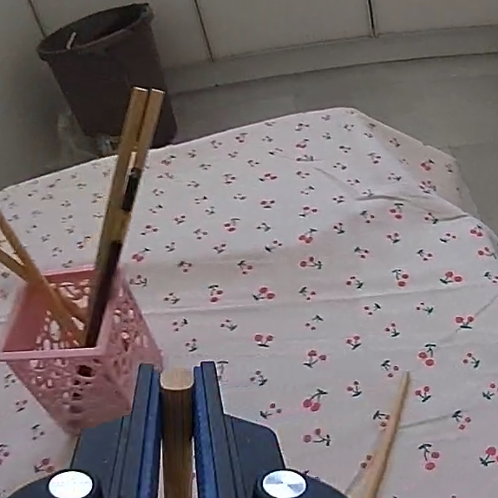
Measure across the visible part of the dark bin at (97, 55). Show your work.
Real size ≈ 22.2 cm
Opposite edges: (64, 96), (155, 43)
Size in the image = √((155 − 64)² + (96 − 43)²) = 105 px
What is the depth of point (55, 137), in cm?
128.0
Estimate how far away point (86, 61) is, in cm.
101.1
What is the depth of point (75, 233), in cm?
55.6
